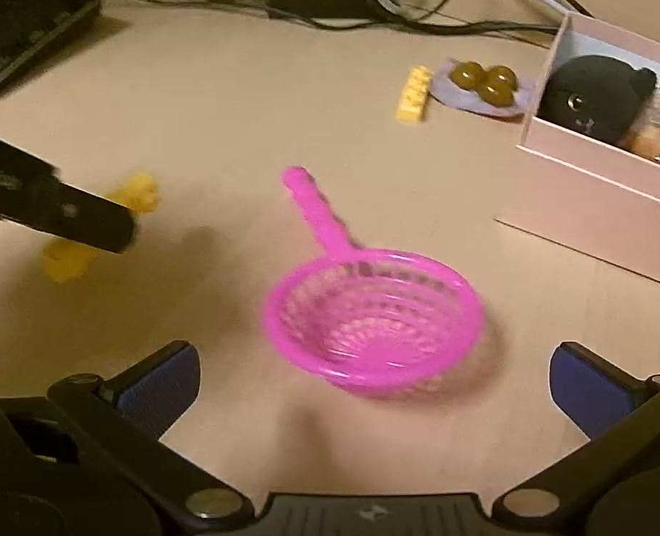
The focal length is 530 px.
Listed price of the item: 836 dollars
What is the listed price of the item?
The listed price of the item is 836 dollars.

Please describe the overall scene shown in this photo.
A robot gripper faces a light-coloured tabletop with a bright pink toy strainer near the centre. Towards the back are a small yellow block, a pale purple piece holding rounded olive-brown objects, and a pink box containing a dark plush toy. On the left, a dark object partly covers a yellow item, and dark cables run along the back.

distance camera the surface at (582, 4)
15.8 inches

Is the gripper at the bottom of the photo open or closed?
It is open.

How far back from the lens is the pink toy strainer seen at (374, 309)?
9.4 inches

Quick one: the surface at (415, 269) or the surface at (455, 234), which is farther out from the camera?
the surface at (455, 234)

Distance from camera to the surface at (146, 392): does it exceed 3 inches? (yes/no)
yes

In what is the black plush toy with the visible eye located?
In the pink box.

